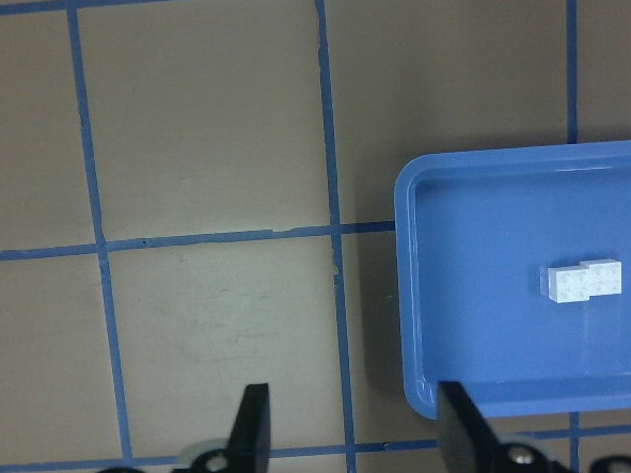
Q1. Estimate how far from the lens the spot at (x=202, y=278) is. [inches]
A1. 20.1 inches

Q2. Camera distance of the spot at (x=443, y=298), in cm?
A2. 51.0 centimetres

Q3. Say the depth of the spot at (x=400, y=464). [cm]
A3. 53.6 centimetres

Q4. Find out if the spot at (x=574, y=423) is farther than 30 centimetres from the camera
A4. Yep

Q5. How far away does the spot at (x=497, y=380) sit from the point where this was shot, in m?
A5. 0.521 metres

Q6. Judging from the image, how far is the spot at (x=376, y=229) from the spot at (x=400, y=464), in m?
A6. 0.258 metres

